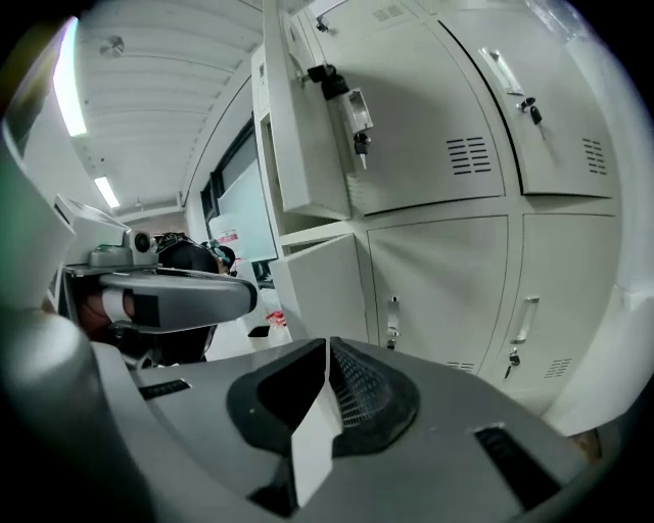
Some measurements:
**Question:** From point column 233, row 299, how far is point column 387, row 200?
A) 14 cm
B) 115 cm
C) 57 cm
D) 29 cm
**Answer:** D)

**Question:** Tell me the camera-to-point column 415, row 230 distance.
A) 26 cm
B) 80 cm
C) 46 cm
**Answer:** A)

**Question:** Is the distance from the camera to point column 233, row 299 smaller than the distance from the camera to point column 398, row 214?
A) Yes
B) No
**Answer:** A)

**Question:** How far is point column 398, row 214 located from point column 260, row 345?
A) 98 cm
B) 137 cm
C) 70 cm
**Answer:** B)

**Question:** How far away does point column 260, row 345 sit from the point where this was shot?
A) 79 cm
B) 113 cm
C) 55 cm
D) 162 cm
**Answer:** B)

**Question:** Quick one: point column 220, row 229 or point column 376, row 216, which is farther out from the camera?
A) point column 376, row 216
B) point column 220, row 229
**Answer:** B)

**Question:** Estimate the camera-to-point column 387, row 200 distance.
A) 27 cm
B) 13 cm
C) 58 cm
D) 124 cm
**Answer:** A)

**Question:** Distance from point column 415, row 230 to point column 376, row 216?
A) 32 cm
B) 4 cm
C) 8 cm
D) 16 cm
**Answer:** C)

